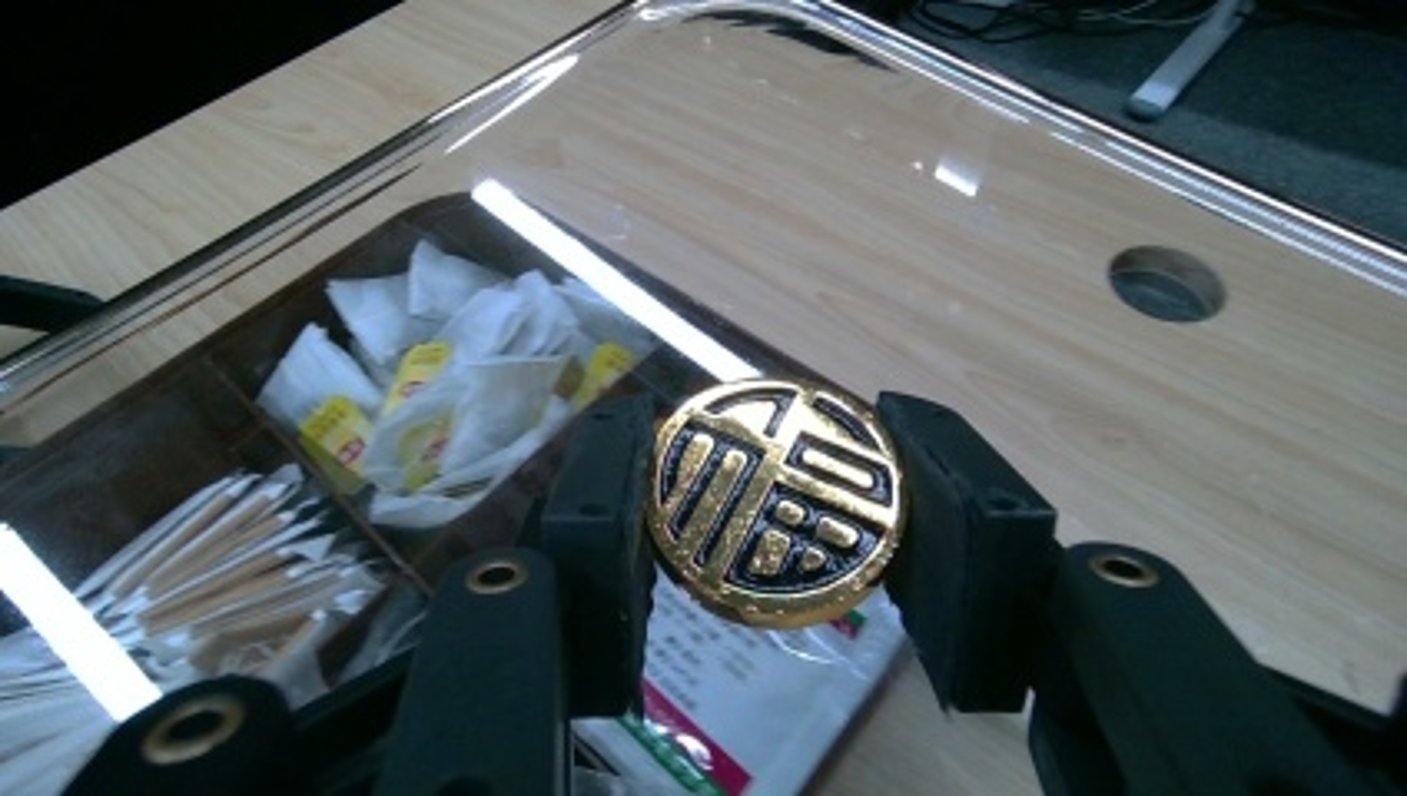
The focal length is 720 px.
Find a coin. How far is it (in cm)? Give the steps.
Position in the image: (774, 505)
Edge pixels: (764, 626), (788, 381)
Apparent size = sqrt((788 - 764)^2 + (626 - 381)^2) = 246 px
Real size ≈ 3.3 cm
Depth = focal length * real size / apparent size = 720 * 3.3 / 246 = 9.7 cm
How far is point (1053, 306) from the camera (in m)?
0.33
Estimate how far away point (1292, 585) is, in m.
0.24
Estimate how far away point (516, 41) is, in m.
0.49
